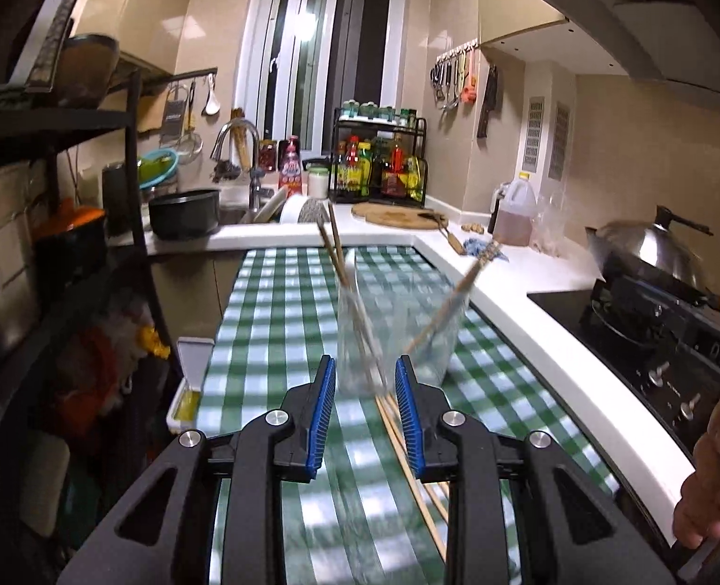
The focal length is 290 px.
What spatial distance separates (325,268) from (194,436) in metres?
0.642

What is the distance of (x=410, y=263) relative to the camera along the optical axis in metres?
0.768

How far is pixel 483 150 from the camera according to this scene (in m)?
0.855

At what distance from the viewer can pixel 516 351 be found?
44.7cm

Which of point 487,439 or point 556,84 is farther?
point 556,84

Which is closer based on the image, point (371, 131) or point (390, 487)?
point (390, 487)

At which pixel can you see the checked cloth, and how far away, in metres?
(271, 305), 0.531 metres

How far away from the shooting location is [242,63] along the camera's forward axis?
951mm

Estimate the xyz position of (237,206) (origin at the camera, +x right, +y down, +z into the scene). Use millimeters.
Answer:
(-510, -356, 1090)

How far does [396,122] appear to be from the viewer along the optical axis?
109.1cm

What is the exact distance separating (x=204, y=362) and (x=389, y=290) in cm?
81.9

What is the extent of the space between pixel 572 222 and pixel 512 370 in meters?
0.777

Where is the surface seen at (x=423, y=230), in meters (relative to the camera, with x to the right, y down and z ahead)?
(0.198, -0.193, 0.879)

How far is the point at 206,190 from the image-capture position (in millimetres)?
768

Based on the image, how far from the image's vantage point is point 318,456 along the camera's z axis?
72 millimetres

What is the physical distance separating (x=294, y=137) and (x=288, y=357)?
3.413ft

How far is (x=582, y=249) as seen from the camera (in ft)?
2.578
